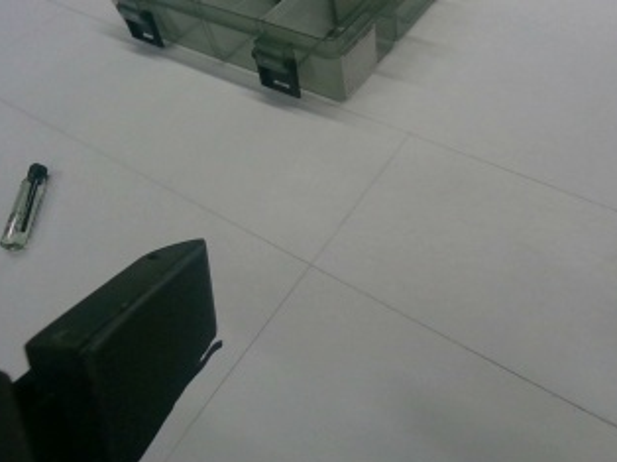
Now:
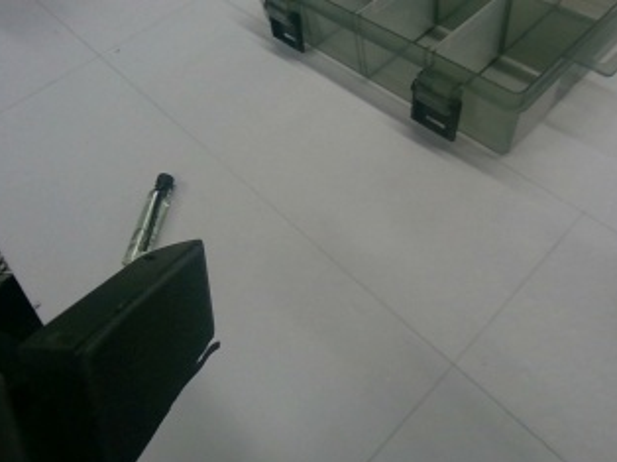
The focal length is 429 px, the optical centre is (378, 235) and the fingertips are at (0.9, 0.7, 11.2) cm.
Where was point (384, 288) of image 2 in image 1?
[249, 220]
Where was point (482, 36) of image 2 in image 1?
[312, 7]
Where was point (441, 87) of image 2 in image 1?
[275, 50]
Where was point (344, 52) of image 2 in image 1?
[198, 40]
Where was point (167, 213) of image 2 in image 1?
[44, 198]
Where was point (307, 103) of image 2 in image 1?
[171, 89]
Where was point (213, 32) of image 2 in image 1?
[74, 42]
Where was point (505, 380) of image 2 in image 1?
[354, 267]
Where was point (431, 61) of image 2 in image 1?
[263, 30]
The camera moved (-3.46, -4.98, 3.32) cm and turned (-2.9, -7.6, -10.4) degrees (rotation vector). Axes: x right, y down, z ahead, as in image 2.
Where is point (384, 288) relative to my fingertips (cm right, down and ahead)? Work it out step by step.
Match in image 1: (249, 220)
Lens distortion: small
Corrected for the turn = (249, 220) rotated by (2.9, 7.6, 10.4) degrees = (315, 182)
Parallax in y = 182 - 288 = -106 px
Pixels from centre = 182 - 235 = -53 px
Depth = (focal length · move down - pixels from centre · move ahead) / parallax = (429 · (-4.98) - (-53) · 3.32) / (-106) = (-2136.42 - (-175.96)) / (-106) = -1960.46 / (-106) = 18.5 cm
Right of the camera = (x - centre x) · depth / focal length = (384 - 378) · 18.5 / 429 = 0.3 cm
Down from the camera = (y - centre y) · depth / focal length = (288 - 235) · 18.5 / 429 = 2.3 cm
From the fingertips = (right, down, depth) - fingertips = (0.3, 2.3, 18.5) - (0.9, 0.7, 11.2) = (-0.6, 1.6, 7.3) cm
Between the fingers? no
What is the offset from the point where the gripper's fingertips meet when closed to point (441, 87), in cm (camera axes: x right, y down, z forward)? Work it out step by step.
Match in image 1: (275, 50)
Lens distortion: small
Corrected for the turn = (275, 50) rotated by (2.9, 7.6, 10.4) degrees = (369, 17)
Parallax in x = 369 - 441 = -72 px
Pixels from centre = 369 - 378 = -9 px
Depth = (focal length · move right - pixels from centre · move ahead) / parallax = (429 · (-3.46) - (-9) · 3.32) / (-72) = (-1484.34 - (-29.88)) / (-72) = -1454.46 / (-72) = 20.2 cm
Right of the camera = (x - centre x) · depth / focal length = (441 - 378) · 20.2 / 429 = 3.0 cm
Down from the camera = (y - centre y) · depth / focal length = (87 - 235) · 20.2 / 429 = -7.0 cm
From the fingertips = (right, down, depth) - fingertips = (3.0, -7.0, 20.2) - (0.9, 0.7, 11.2) = (2.1, -7.7, 9.0) cm
Between the fingers? no
